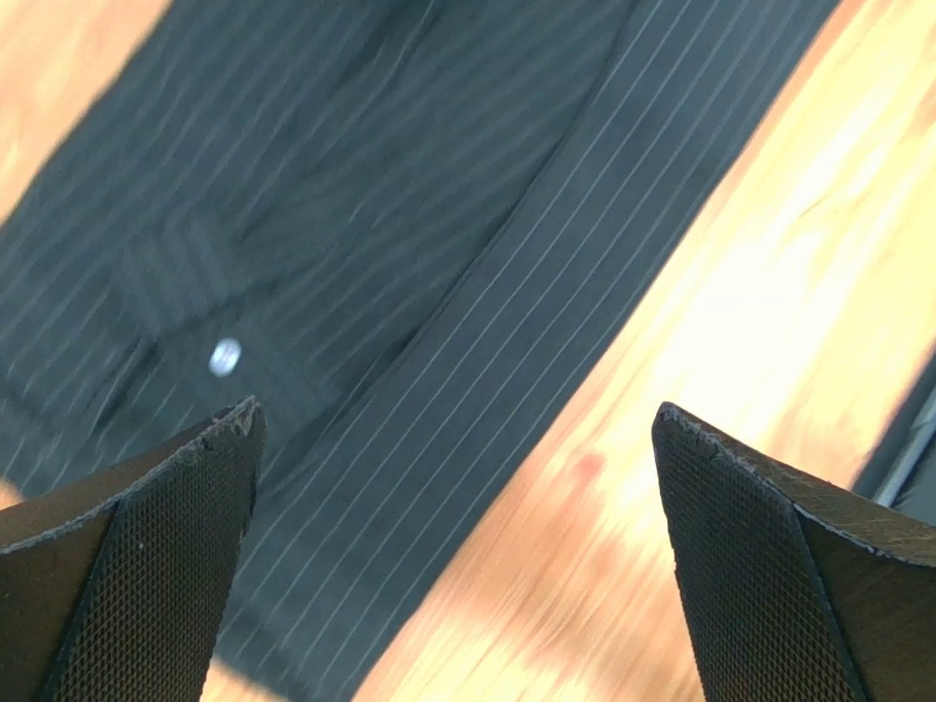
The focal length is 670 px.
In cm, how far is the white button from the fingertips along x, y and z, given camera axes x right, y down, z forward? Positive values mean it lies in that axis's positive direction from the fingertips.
(-11.2, -0.9, 17.0)
